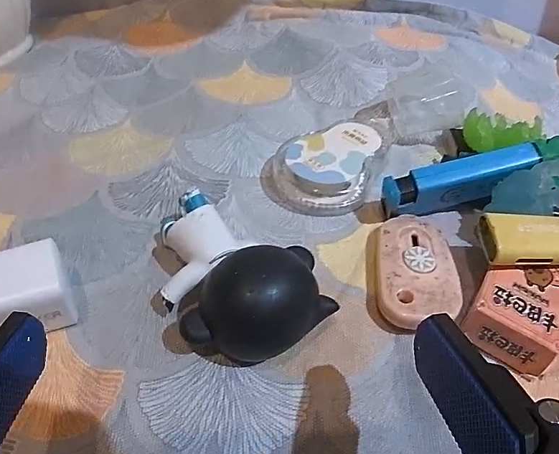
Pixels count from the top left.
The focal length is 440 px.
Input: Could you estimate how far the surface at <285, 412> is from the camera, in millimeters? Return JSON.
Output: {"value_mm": 134}
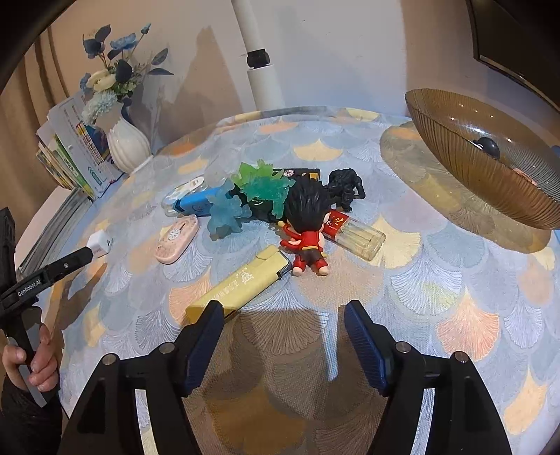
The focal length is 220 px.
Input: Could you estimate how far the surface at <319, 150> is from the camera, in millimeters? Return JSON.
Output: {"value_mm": 235}
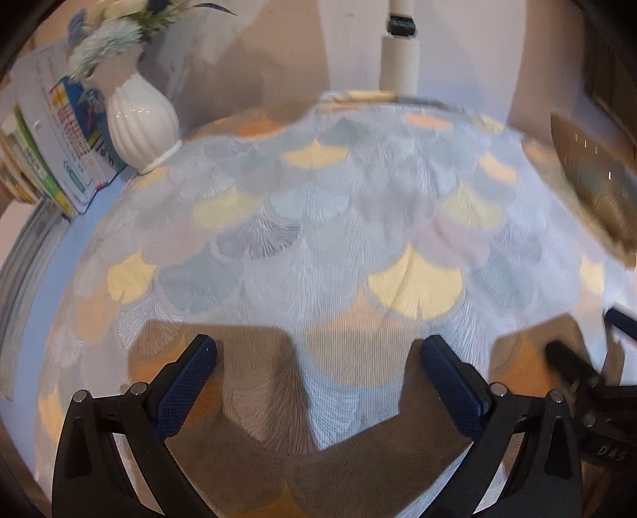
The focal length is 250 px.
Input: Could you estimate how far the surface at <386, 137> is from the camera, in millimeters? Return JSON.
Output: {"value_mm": 194}
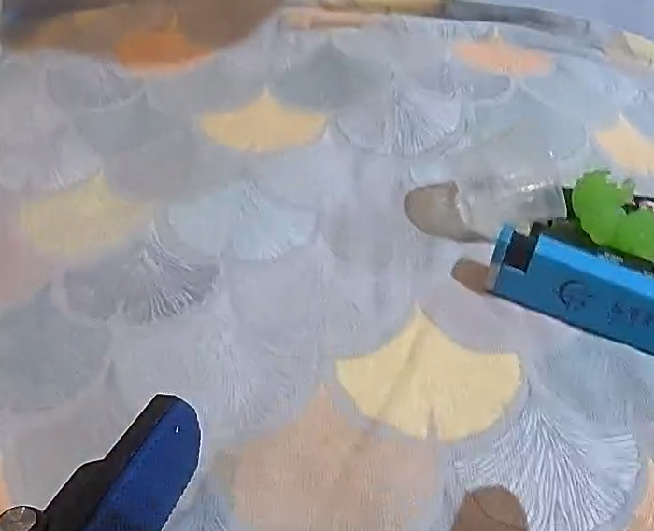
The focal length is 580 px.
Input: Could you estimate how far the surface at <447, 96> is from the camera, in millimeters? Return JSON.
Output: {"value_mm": 254}
